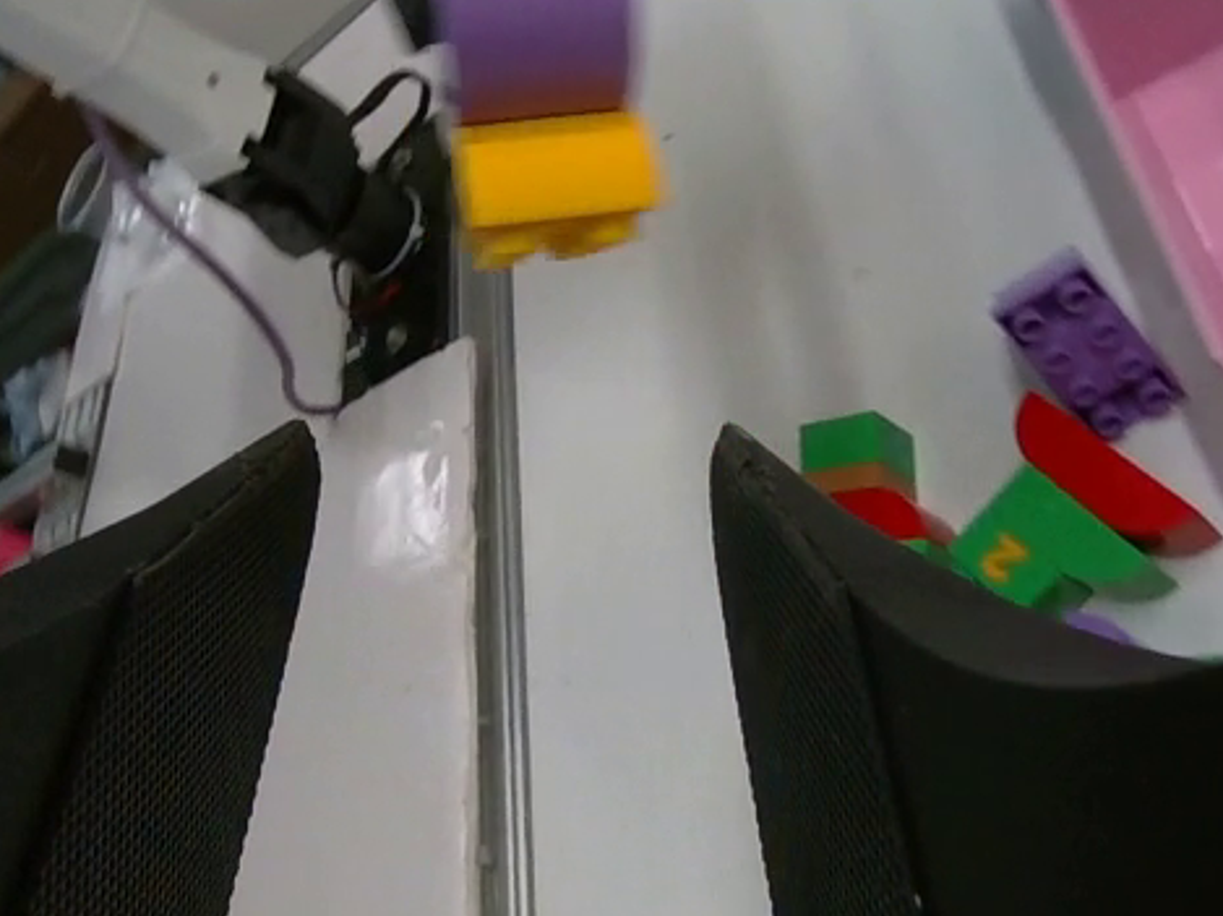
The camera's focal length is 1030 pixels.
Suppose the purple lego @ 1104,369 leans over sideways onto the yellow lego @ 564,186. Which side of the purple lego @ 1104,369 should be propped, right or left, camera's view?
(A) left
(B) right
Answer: A
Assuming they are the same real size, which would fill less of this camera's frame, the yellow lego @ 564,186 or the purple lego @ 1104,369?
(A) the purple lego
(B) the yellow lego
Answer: A
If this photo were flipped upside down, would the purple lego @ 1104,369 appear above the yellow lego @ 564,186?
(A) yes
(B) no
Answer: A
